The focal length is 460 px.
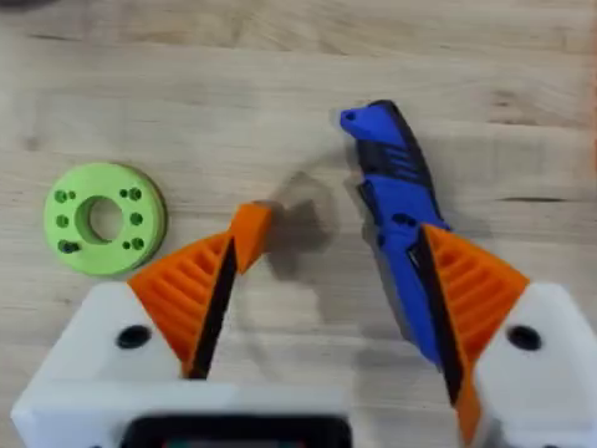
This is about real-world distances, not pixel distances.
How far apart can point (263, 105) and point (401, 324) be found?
210 millimetres

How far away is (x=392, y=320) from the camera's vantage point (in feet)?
1.217

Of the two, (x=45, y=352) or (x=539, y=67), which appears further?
(x=45, y=352)

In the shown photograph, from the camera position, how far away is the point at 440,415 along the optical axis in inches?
14.75

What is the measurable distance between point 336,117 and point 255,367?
0.215 metres

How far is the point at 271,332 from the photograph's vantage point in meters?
0.377

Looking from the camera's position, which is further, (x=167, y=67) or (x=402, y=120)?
(x=167, y=67)

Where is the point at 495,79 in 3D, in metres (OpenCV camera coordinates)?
(0.157, -0.115, 0.354)

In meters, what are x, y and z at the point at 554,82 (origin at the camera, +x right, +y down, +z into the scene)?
(0.203, -0.112, 0.351)

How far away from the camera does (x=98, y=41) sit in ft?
1.208

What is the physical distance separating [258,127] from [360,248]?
0.418 feet

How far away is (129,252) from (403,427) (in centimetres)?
26.4

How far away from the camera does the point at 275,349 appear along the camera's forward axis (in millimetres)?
378

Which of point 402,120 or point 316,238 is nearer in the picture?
point 402,120

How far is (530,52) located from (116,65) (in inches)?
13.00

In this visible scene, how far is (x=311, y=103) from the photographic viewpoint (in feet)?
1.189

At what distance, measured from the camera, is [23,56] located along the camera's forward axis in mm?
373

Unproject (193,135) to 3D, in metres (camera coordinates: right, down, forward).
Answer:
(-0.084, -0.072, 0.369)

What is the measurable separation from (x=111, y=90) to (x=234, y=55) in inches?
4.06

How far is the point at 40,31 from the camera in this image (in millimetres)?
370

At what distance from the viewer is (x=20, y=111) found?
376 mm
